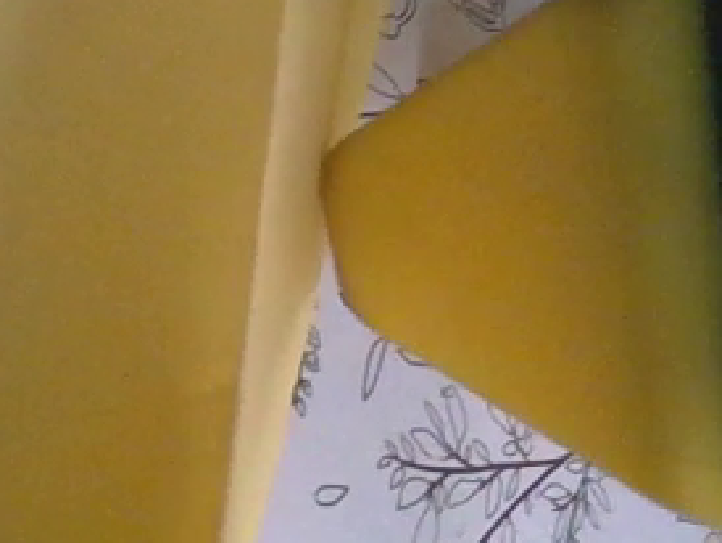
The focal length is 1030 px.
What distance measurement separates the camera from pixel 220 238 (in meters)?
0.106

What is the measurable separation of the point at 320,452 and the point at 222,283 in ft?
0.088

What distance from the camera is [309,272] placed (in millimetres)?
117

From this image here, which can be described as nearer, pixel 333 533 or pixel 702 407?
pixel 702 407

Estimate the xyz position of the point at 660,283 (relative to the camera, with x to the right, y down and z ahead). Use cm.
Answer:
(1.7, 0.1, 6.3)

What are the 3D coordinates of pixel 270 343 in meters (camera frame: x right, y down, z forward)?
(-0.010, 0.008, 0.111)

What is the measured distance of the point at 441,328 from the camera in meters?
0.080

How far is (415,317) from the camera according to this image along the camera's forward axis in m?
0.083

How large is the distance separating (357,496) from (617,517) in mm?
61

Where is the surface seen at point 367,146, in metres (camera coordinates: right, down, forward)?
(0.000, -0.010, 0.083)

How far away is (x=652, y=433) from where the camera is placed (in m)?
0.065

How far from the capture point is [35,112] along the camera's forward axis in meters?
0.095

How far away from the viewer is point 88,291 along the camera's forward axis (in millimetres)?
95

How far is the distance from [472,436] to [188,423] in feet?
0.179

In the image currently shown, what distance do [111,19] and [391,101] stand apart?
0.050 metres

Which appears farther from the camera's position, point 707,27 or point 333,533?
point 333,533

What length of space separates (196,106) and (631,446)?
59mm

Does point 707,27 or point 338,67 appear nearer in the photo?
point 707,27

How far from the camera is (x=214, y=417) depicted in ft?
0.334

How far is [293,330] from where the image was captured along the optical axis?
0.115m

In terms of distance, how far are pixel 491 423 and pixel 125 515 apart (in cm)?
6.7
